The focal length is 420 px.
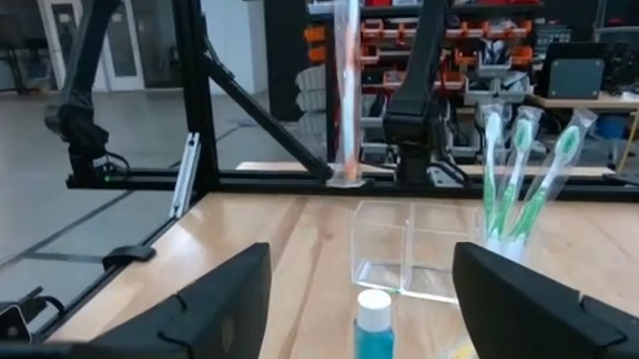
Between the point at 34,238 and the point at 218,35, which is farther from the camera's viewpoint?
the point at 218,35

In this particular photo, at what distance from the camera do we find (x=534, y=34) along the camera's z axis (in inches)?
80.49

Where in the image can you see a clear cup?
(403, 250)

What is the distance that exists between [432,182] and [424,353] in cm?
37.6

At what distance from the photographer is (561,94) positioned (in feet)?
6.593

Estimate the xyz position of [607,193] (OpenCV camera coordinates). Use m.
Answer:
(0.445, 0.022, 0.638)

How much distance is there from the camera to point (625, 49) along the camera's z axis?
208.5 cm

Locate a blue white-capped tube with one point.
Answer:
(372, 348)

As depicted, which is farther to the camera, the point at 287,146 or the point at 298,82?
the point at 298,82

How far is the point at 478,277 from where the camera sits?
0.091 m

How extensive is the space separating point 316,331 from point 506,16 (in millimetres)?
2067

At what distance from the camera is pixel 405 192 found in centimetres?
67.8

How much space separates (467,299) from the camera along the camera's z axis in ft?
0.317

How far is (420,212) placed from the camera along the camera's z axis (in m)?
0.621

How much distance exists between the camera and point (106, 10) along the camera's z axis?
70.0 cm

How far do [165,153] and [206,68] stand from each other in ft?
9.401

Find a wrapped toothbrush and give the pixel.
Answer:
(345, 82)

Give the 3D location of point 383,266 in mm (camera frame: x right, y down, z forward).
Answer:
(73, 100, 476)

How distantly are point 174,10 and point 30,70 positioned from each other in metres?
5.231

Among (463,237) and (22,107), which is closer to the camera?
(463,237)
